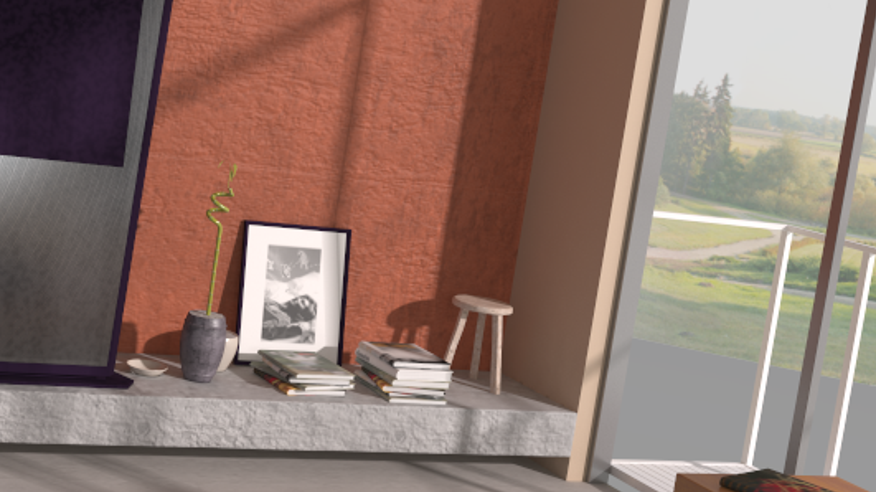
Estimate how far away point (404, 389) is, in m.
5.563
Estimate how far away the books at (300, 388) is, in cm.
546.5
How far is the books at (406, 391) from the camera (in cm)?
560.2
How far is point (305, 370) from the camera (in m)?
5.449
